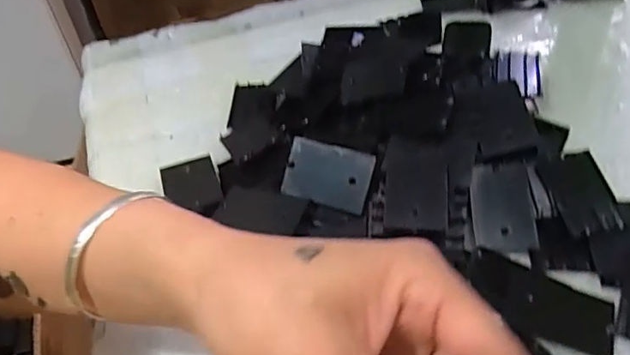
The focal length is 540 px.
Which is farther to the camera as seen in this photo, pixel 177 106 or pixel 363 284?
pixel 177 106

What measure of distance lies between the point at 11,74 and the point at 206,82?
1.324 meters

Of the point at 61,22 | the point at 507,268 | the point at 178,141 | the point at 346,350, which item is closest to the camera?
the point at 346,350

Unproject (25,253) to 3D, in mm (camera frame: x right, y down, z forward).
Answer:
(-120, 32, 227)

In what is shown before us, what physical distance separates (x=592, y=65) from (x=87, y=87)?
419 millimetres

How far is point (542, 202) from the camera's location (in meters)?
0.323

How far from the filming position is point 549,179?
1.076 ft

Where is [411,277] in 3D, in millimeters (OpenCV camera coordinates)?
(29, 31, 165)

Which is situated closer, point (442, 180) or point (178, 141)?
point (442, 180)

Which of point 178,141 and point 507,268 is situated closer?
point 507,268

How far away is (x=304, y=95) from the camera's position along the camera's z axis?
15.65 inches

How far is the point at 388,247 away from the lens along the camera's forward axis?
0.176 meters

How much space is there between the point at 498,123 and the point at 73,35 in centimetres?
126.9

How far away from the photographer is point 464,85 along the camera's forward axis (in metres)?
0.374

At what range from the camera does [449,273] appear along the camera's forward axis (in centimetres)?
16.9

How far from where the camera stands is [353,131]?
0.364m

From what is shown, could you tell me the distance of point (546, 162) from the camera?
13.10 inches

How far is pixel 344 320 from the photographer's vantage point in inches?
6.40

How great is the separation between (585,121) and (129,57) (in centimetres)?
38.7

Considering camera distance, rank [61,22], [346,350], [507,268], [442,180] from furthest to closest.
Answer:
[61,22]
[442,180]
[507,268]
[346,350]

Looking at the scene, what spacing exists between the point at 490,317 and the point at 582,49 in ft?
1.190

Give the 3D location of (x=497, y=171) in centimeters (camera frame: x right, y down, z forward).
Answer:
(11.4, -0.4, 33.4)

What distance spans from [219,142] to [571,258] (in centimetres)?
25.1
